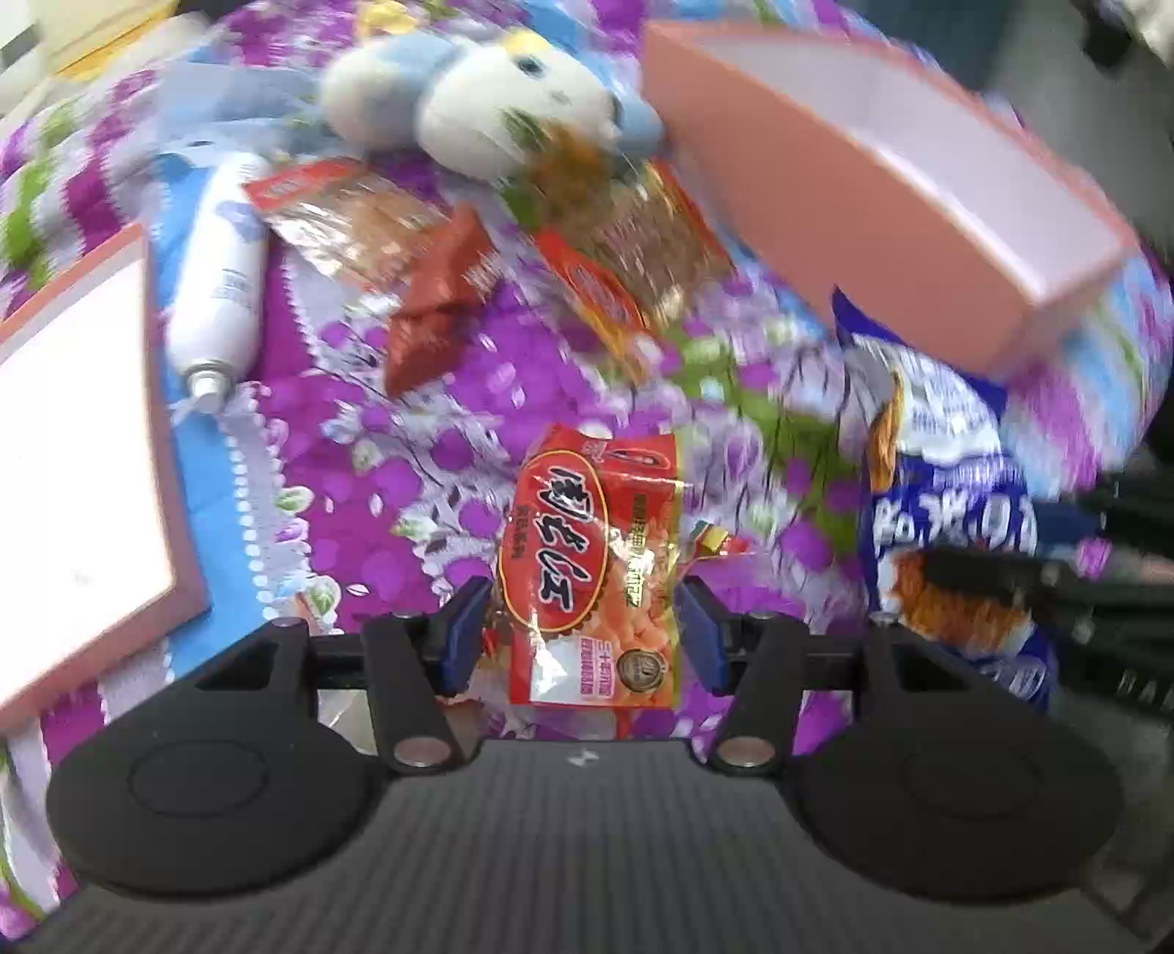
**Measure the width of the red snack packet at x=588, y=544 from the image. (in millimeters) Answer in JSON.**
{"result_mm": 47}

**Where along the depth axis is the purple flowered bedspread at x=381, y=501, counting from the camera, in millimeters? Answer in JSON.**
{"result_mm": 240}

**what depth is the plush toy at
(in millimeters) Answer in JSON.**
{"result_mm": 291}

